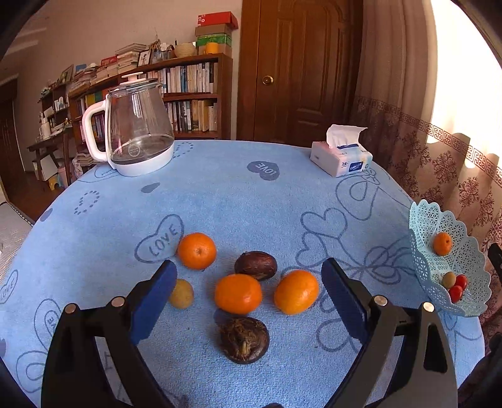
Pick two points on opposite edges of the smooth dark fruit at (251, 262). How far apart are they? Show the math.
Real size ~ 3.9 cm
Edges: (237, 258), (276, 271)
Size in the image = sqrt((276 - 237)**2 + (271 - 258)**2) = 41 px
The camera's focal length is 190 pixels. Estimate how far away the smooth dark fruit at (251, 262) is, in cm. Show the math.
Depth = focal length * real size / size in the image = 190 * 3.9 / 41 = 18.1 cm
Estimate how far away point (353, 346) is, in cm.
12.5
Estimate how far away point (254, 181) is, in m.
0.334
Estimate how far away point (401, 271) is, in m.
0.189
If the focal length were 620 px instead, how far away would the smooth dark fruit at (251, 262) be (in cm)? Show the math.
Depth = focal length * real size / size in the image = 620 * 3.9 / 41 = 59.0 cm
